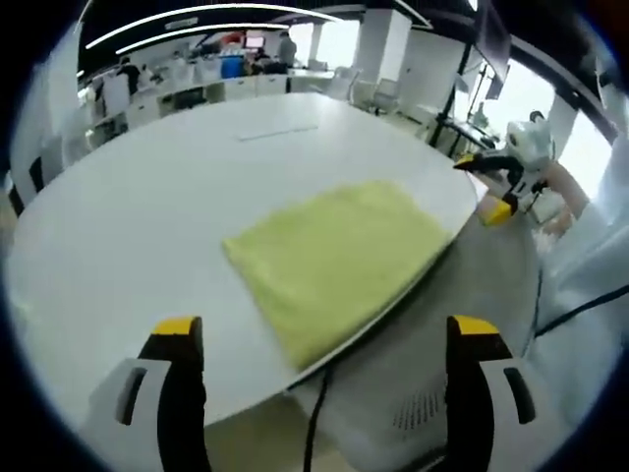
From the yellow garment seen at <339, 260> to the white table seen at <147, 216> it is 37 cm.
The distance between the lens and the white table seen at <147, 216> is 30 cm.
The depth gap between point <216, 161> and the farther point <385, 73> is 277 cm.
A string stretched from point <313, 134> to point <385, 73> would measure 412 cm.
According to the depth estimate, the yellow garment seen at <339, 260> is 31 cm from the camera.
